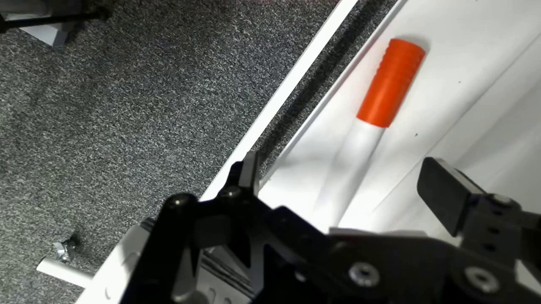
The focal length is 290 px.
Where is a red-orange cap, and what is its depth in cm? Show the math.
Location: (404, 53)
Edge pixels: (374, 76), (407, 90)
Size in the image = sqrt((407 - 374)^2 + (90 - 76)^2) = 36 px
Real size ≈ 1.8 cm
Depth = focal length * real size / size in the image = 290 * 1.8 / 36 = 14.5 cm
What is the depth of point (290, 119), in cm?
86.3
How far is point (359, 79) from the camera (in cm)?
15.7
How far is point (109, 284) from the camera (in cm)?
13.5
